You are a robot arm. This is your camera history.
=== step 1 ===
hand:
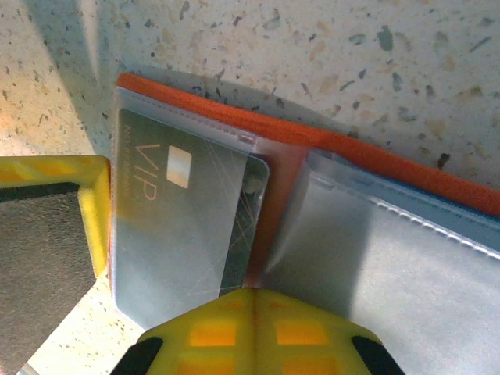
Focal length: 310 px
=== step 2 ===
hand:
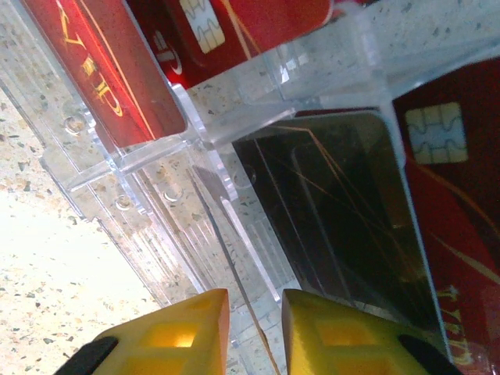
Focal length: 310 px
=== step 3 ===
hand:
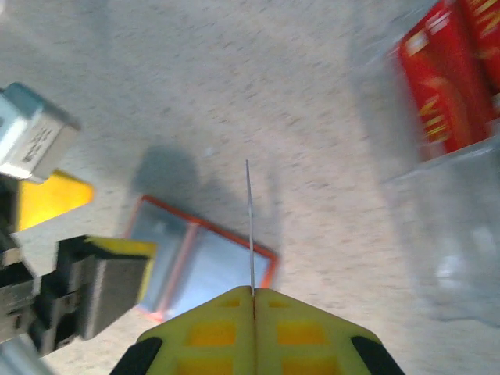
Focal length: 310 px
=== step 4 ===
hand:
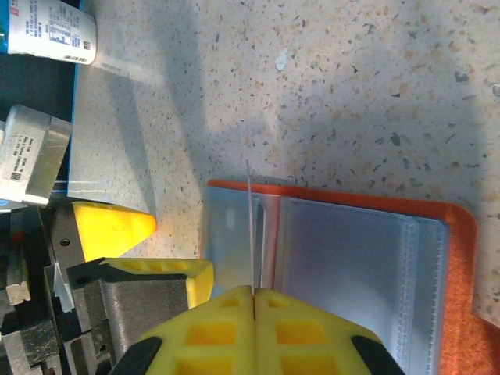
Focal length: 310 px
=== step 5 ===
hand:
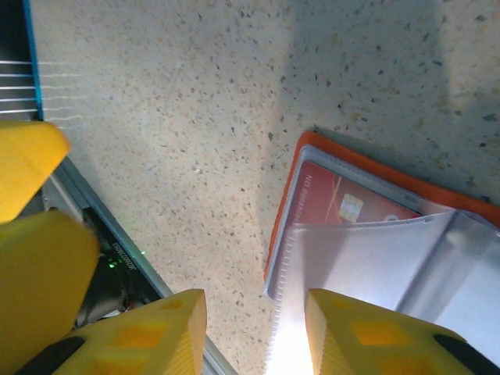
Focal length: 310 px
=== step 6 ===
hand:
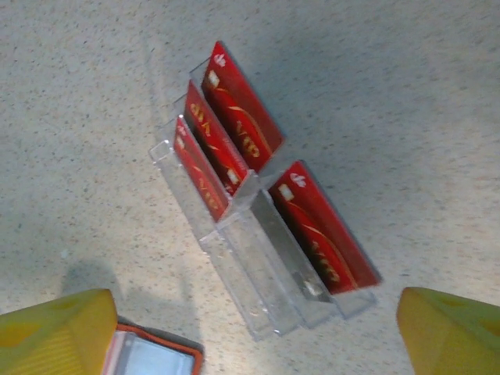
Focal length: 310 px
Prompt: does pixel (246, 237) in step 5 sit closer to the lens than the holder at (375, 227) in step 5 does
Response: No.

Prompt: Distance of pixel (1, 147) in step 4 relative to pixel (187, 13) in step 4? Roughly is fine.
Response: Around 160 mm.

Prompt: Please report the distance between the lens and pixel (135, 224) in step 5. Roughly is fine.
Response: It's roughly 308 mm from the lens.

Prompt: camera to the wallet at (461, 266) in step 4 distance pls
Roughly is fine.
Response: Depth: 90 mm.

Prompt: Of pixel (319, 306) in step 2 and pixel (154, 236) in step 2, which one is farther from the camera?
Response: That's pixel (154, 236) in step 2.

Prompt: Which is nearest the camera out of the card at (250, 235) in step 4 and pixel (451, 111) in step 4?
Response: Pixel (451, 111) in step 4 sits closer.

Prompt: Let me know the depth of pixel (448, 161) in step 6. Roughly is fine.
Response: 280 mm from the camera.

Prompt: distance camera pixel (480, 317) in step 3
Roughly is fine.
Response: Maybe 216 mm.

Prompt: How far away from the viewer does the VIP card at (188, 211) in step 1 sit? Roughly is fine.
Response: Depth: 94 mm.

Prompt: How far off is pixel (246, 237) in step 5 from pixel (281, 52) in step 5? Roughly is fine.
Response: roughly 109 mm

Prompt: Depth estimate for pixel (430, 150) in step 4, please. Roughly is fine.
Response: Around 101 mm.

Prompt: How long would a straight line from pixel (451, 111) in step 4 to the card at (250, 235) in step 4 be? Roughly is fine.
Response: I'd say 98 mm.

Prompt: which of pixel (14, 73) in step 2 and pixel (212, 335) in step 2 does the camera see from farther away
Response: Pixel (14, 73) in step 2 is further away.

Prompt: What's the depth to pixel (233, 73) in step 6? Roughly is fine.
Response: Somewhere near 203 mm.

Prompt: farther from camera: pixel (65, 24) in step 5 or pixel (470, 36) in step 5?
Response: Pixel (65, 24) in step 5 lies farther out.

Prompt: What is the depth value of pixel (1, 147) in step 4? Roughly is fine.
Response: 125 mm from the camera.

